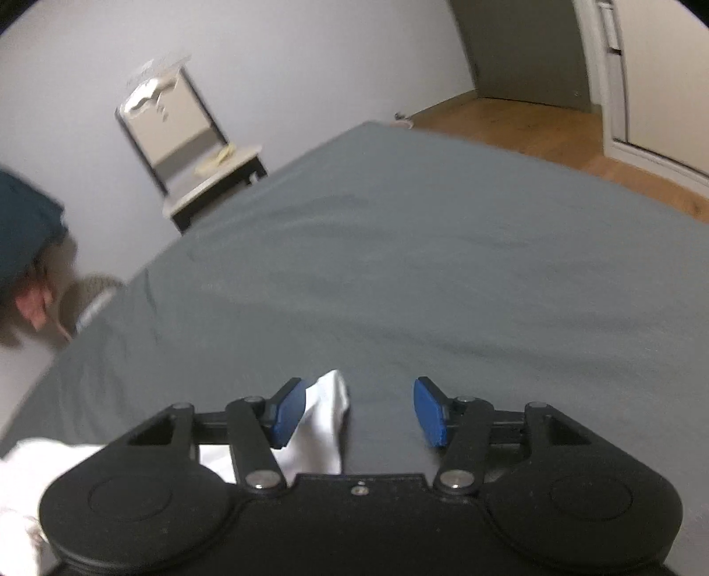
Any idea how far the white cuff at <328, 417> is from the bed at <443, 265>?
A) 9 inches
B) 33 inches
C) 5 inches
D) 17 inches
C) 5 inches
Estimate the depth separation of the bed at <443, 265> relative to the white cuff at <328, 417>. A rough figure will do.
2 inches.
How far off is the spot at <171, 391> from whoever took this picture?
A) 1 inch
B) 9 inches
C) 2 inches
D) 4 inches
B) 9 inches
